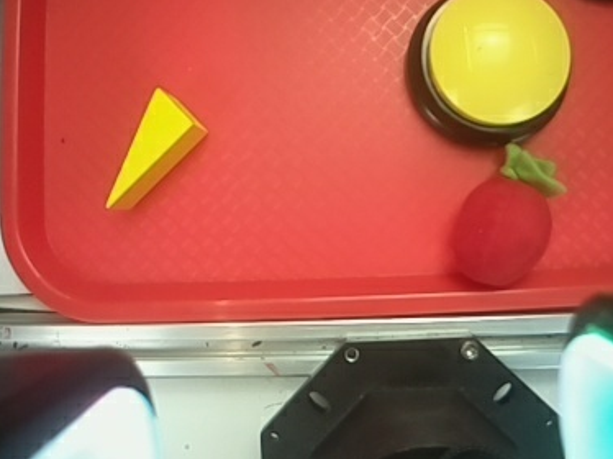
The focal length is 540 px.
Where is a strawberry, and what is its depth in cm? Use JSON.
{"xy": [505, 225], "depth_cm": 25.6}
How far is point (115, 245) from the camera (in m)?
0.289
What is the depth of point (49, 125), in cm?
29.4
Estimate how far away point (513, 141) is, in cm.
28.4
